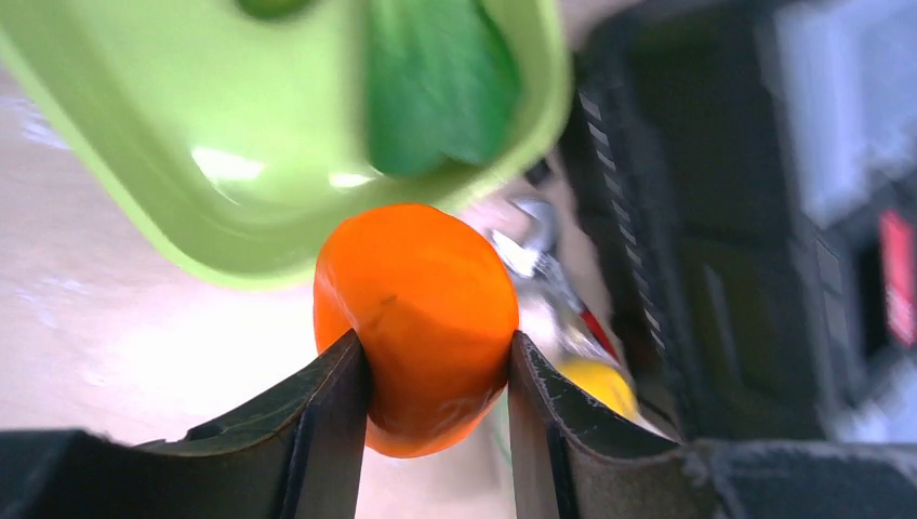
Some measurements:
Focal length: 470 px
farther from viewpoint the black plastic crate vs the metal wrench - The metal wrench.
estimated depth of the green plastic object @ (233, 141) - 31.4 centimetres.
